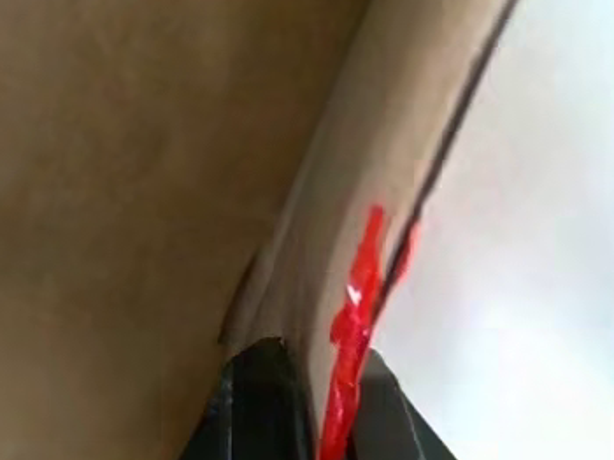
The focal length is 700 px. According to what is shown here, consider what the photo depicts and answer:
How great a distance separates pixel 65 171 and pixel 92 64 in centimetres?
1.2

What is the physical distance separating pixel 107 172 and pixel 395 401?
42 mm

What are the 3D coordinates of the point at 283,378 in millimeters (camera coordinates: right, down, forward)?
(-3, 17, 76)

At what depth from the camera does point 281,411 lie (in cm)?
6.8

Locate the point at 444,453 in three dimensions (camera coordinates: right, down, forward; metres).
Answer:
(0.013, 0.022, 0.066)

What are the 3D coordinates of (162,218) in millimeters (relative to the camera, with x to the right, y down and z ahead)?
(-19, -2, 88)

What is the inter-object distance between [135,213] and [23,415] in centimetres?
3.1

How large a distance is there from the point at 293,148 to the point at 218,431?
46mm

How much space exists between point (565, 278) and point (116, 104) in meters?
0.073

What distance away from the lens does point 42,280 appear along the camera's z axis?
80mm

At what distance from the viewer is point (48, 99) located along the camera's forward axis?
70 millimetres

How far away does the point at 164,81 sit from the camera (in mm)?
79

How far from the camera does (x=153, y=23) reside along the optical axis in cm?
7.4

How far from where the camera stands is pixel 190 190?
0.294ft

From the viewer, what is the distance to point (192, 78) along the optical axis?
0.081 metres

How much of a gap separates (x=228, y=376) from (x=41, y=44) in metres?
0.039

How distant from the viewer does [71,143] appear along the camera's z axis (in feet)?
0.242

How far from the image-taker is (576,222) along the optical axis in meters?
0.108
